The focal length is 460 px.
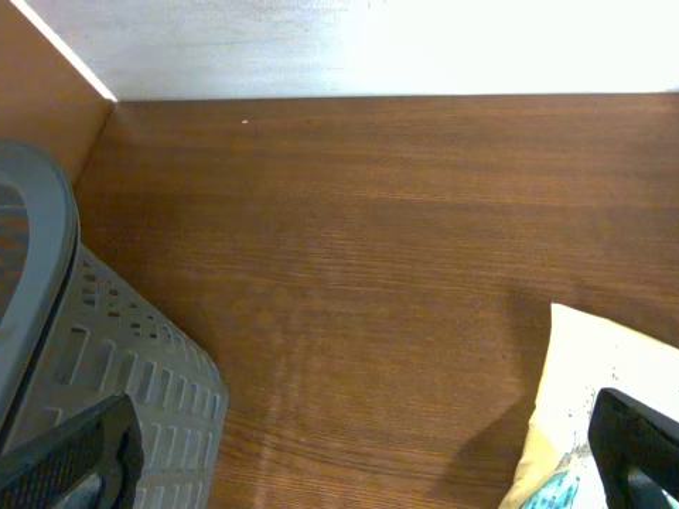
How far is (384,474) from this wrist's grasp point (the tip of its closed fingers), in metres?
0.329

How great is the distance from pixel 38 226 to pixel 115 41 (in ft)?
1.602

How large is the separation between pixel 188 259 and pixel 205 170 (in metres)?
0.124

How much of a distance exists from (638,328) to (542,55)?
0.973 feet

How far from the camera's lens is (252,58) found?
56.9cm

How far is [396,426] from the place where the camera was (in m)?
0.399

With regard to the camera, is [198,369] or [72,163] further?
[72,163]

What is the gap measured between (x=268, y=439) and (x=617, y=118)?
490mm

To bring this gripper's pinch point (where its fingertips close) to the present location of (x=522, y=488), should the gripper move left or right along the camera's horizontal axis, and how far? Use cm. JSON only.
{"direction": "right", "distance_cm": 13.7}

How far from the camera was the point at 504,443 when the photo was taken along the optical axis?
0.373 metres

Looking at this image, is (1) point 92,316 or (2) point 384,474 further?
(2) point 384,474

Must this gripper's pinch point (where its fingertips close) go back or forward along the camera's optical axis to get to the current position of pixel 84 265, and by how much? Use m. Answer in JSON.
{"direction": "forward", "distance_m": 0.144}

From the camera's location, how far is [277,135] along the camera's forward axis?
1.916 feet

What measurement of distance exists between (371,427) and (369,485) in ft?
0.152

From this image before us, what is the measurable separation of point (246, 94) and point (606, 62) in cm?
43.6

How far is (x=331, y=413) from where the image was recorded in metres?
0.418

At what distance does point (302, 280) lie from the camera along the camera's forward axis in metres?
0.485

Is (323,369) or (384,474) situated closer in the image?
(384,474)

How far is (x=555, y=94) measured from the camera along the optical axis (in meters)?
0.513

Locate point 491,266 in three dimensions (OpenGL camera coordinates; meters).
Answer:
(0.150, -0.012, -0.443)

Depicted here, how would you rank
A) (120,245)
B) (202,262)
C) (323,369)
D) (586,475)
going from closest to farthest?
1. (586,475)
2. (323,369)
3. (202,262)
4. (120,245)

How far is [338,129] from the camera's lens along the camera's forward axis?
0.566m

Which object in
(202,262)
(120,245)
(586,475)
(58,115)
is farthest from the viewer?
(58,115)

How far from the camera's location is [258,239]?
0.521 metres

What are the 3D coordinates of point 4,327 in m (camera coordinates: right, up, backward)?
(-0.127, -0.028, -0.181)

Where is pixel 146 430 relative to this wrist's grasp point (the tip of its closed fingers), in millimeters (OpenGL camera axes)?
(-124, -75, -195)

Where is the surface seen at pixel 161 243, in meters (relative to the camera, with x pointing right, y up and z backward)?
(-0.207, 0.012, -0.551)
